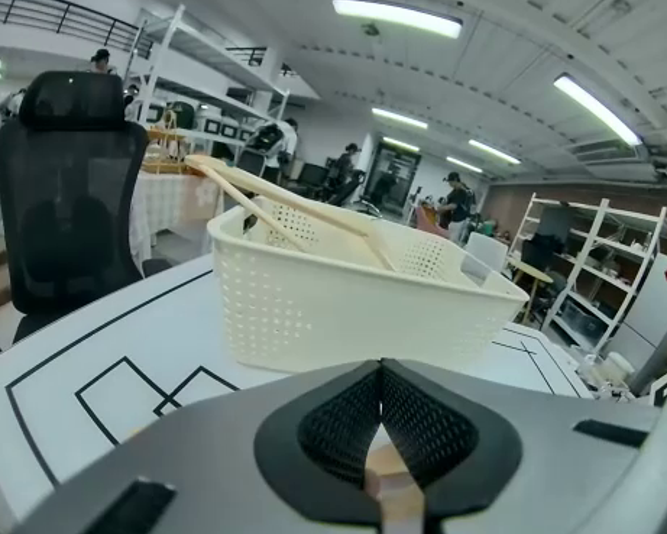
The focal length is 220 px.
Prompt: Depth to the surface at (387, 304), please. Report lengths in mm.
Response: roughly 189 mm

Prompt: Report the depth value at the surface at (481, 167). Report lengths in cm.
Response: roughly 395.7 cm

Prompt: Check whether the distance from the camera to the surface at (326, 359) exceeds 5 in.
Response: yes

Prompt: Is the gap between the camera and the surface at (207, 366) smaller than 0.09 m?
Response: no

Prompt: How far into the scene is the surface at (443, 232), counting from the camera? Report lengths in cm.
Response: roughly 313.0 cm

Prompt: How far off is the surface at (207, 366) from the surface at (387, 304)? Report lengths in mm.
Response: roughly 196 mm

